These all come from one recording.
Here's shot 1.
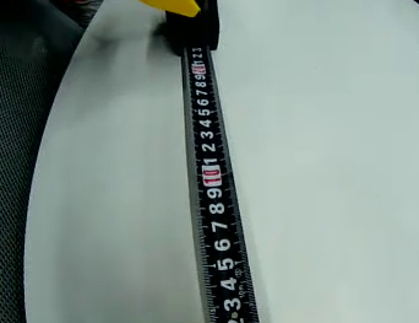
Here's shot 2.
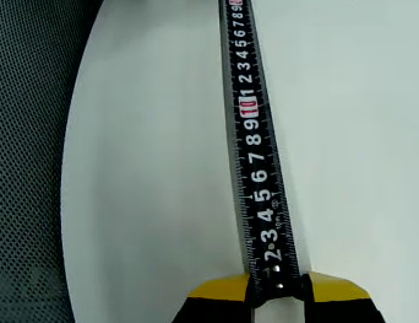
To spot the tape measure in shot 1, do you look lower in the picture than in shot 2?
yes
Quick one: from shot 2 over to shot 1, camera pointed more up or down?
up
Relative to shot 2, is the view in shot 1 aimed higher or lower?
higher
